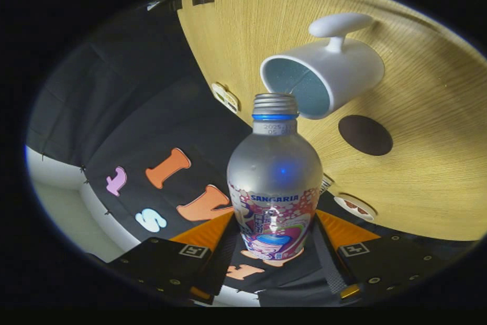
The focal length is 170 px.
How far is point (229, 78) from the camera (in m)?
0.397
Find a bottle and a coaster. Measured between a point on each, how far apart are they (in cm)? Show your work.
Bottle: pixel (274, 183), depth: about 9.3 cm
Coaster: pixel (365, 134), depth: about 20.5 cm
Offset in the image plane: about 13.6 cm
Depth offset = 20.5 - 9.3 = 11.2 cm
Straight-line distance = sqrt(offset in the image plane^2 + depth offset^2) = sqrt(13.6^2 + 11.2^2) = 17.6 cm
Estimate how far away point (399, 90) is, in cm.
11.3
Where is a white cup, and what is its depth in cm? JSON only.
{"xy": [330, 76], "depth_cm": 9.0}
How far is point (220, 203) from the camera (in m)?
0.717
